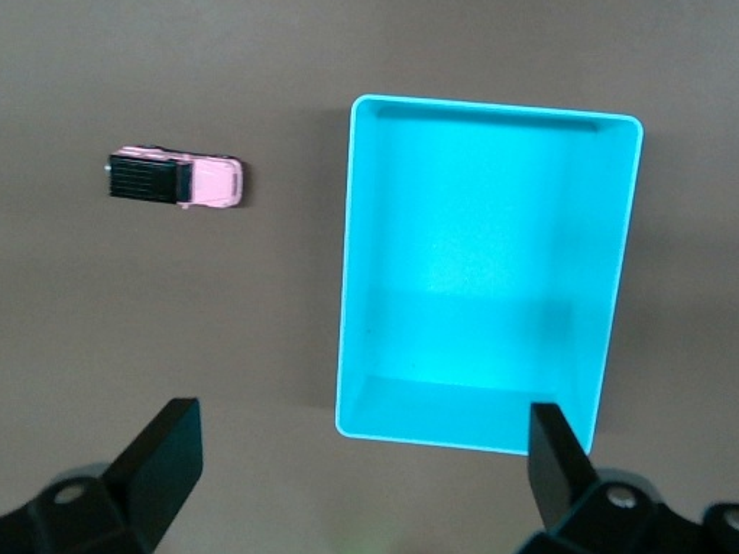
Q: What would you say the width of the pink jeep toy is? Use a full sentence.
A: The pink jeep toy is approximately 5 centimetres in width.
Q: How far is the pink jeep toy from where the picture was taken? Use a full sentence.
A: The photo places the pink jeep toy at a depth of 51 centimetres.
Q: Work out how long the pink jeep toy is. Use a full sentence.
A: The maximum extent of the pink jeep toy is roughly 12 centimetres.
